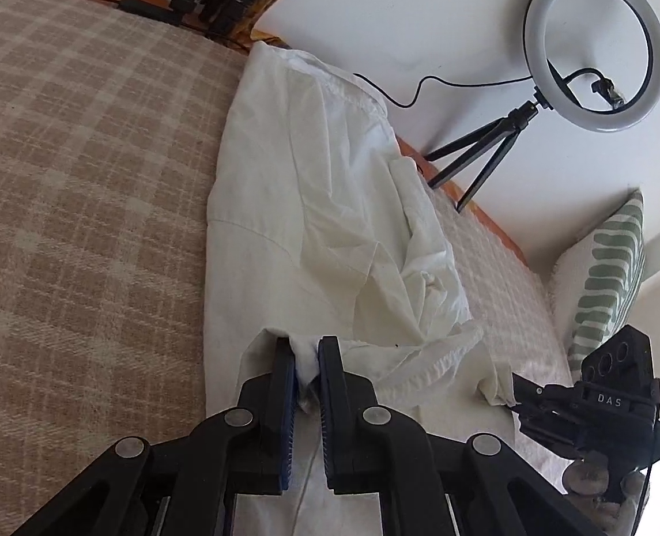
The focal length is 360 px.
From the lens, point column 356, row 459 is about 2.7 inches away.
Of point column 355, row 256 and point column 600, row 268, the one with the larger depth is point column 600, row 268.
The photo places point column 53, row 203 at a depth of 5.0 inches.
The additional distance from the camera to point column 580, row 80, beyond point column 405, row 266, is 5.4 inches.
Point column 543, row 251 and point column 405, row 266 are 33.0 inches apart.
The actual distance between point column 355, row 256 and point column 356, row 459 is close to 6.1 inches.
